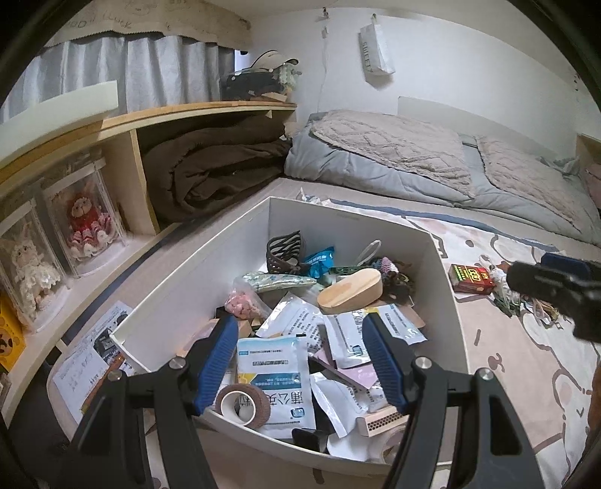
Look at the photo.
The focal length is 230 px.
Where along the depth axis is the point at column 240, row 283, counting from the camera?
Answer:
As far as I can tell, the point at column 240, row 283 is 308 millimetres from the camera.
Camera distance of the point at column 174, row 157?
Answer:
Along the camera's viewing axis, the point at column 174, row 157 is 390 millimetres out.
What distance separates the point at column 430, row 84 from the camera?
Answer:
The point at column 430, row 84 lies at roughly 792 millimetres from the camera.
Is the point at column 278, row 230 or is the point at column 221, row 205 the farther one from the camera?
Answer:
Between the point at column 278, row 230 and the point at column 221, row 205, the object deeper in the scene is the point at column 221, row 205.
